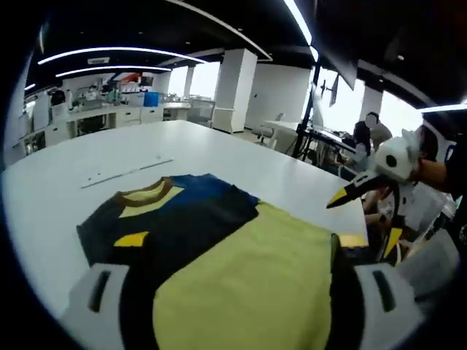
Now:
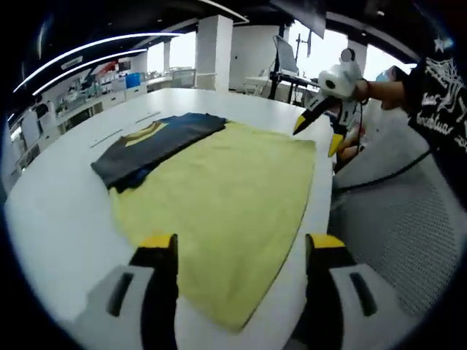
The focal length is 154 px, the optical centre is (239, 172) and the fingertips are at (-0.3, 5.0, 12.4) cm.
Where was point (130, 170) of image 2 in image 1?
[129, 274]
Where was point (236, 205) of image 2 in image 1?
out of view
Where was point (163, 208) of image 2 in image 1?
out of view
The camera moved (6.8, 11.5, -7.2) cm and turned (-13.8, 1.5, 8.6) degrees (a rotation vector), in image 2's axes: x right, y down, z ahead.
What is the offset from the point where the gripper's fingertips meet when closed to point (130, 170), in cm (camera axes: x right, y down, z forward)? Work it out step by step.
Same point in image 1: (129, 274)
Lens distortion: too large to triangulate
Depth ~ 21.2 cm
Right of the camera ~ -18.5 cm
Down from the camera ~ -0.3 cm
Offset = (right, down, depth) - fingertips = (-18.5, -0.3, 21.2) - (-0.3, 5.0, 12.4) = (-18.2, -5.3, 8.8) cm
Between the fingers? no
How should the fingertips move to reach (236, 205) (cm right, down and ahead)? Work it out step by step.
Same point in image 1: out of view, so can't triangulate
Depth ~ 19.1 cm
Right of the camera ~ -0.5 cm
Down from the camera ~ 4.2 cm
Offset = (right, down, depth) - fingertips = (-0.5, 4.2, 19.1) - (-0.3, 5.0, 12.4) = (-0.2, -0.8, 6.7) cm
Between the fingers? no
